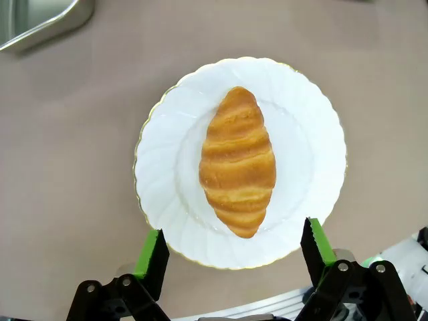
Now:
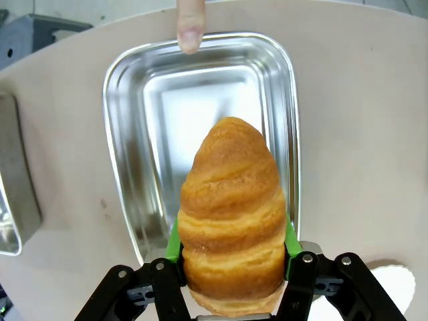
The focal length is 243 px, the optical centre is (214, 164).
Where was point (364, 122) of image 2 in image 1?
out of view
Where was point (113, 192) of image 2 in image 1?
out of view
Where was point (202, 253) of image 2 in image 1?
moved
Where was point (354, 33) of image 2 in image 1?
out of view
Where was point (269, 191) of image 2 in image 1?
moved
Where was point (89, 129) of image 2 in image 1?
out of view
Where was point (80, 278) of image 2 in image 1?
out of view
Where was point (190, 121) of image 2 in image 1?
out of view
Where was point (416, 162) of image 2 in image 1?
out of view
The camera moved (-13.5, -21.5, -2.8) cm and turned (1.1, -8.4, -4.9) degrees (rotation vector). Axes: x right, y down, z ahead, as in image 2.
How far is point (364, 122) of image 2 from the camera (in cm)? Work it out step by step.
In image 1: out of view, so can't triangulate
Estimated depth ~ 20.1 cm
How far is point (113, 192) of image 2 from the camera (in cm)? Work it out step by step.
In image 1: out of view, so can't triangulate
Estimated depth ~ 22.4 cm
